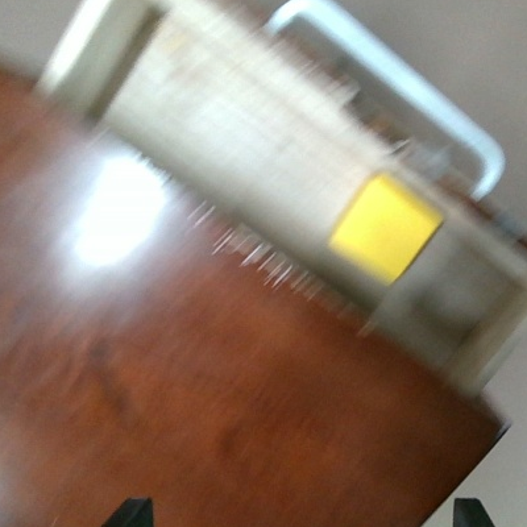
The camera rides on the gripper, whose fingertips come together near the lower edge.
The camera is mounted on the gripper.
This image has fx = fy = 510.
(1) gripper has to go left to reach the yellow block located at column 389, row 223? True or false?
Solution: False
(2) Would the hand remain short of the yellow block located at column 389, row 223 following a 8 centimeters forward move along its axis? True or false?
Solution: True
